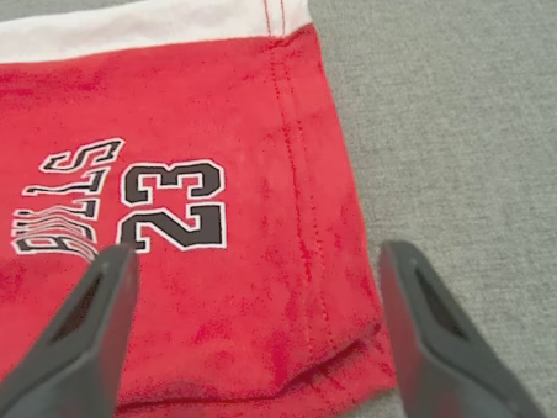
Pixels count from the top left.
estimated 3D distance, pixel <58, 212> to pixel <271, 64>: 91 mm
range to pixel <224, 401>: 143 mm
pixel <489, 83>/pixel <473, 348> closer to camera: pixel <473, 348>
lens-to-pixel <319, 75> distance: 213 mm
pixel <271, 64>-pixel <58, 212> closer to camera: pixel <58, 212>
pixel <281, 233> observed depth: 172 mm
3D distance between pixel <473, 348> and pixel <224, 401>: 76 mm
